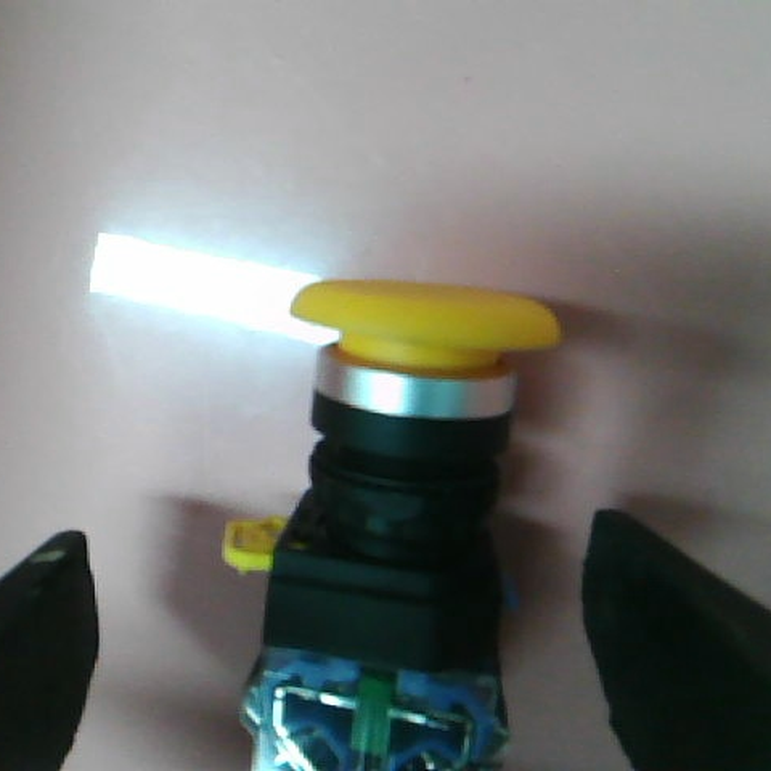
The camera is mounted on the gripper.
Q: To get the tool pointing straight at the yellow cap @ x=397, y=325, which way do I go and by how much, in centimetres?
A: right by 1, up by 4
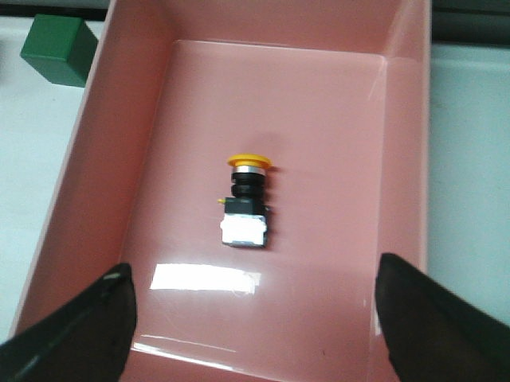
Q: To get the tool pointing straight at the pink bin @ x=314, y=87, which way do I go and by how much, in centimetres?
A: right by 5, up by 2
